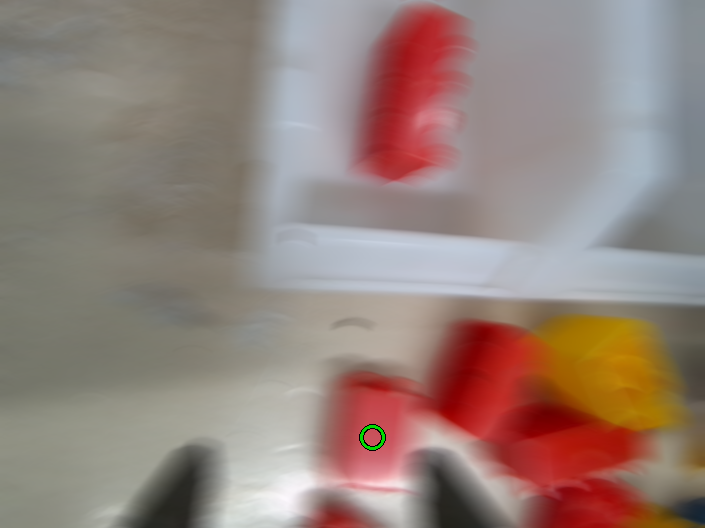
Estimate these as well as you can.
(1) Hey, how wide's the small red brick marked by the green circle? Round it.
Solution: 3 centimeters
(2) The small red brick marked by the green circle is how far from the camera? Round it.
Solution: 16 centimeters
